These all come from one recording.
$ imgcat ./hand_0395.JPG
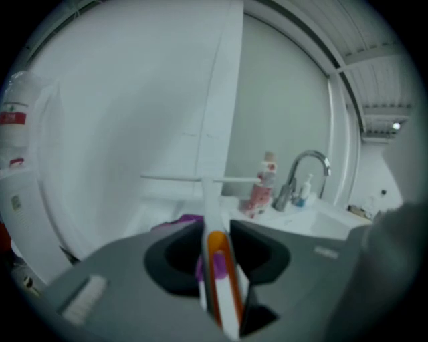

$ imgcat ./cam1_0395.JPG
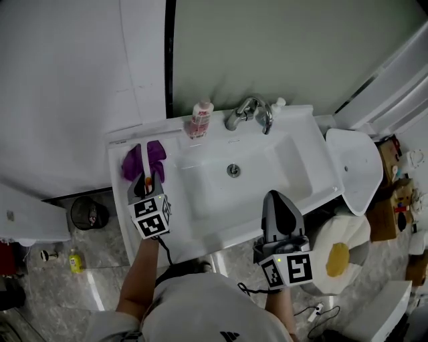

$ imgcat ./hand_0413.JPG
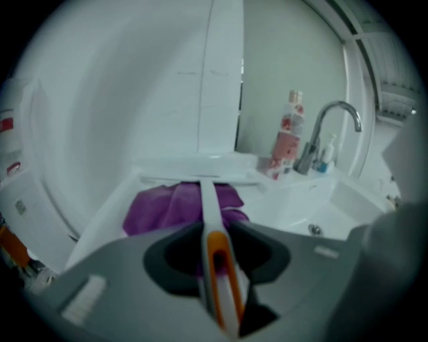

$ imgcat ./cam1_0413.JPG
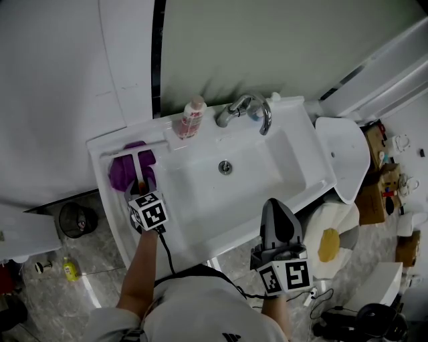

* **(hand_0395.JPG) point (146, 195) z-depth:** 275 millimeters.
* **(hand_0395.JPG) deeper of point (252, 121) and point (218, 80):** Point (252, 121).
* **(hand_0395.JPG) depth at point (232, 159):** 480 millimeters.
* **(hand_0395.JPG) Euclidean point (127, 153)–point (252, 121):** 548 millimeters.
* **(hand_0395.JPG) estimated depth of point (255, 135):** 488 millimeters.
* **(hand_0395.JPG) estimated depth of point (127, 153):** 244 millimeters.
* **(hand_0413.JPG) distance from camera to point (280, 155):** 194 millimeters.
